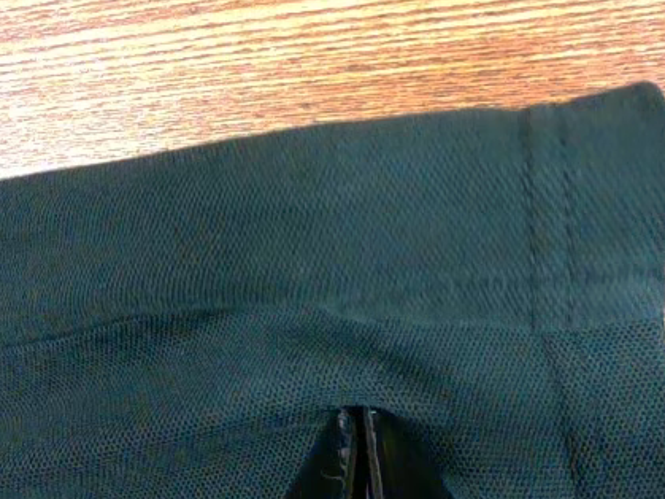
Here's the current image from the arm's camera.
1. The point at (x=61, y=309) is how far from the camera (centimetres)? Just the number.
11.5
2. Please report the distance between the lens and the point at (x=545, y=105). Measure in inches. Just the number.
3.8
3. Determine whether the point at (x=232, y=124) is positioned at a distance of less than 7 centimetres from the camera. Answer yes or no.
no
